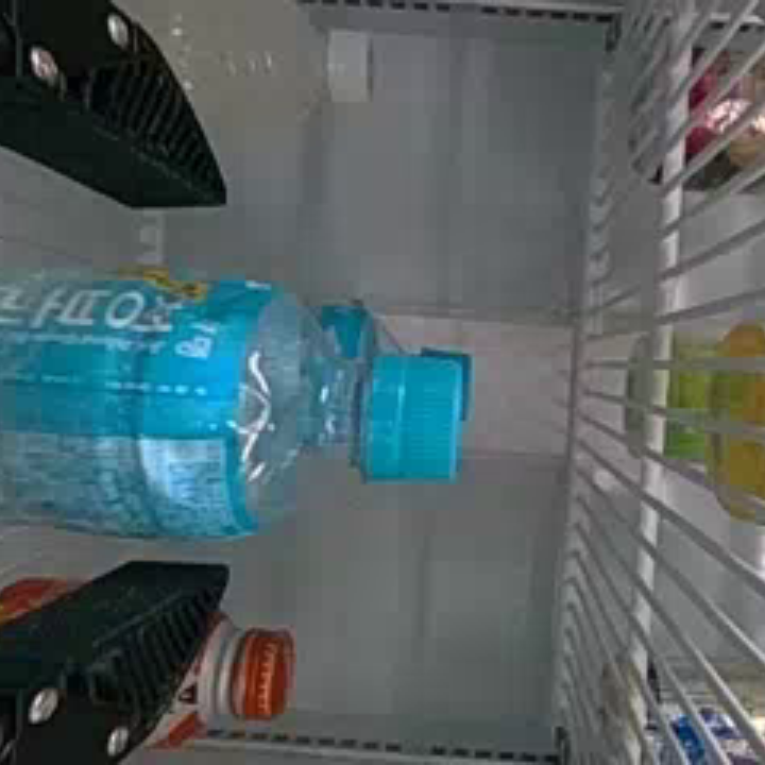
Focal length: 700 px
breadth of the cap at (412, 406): 2.2 cm
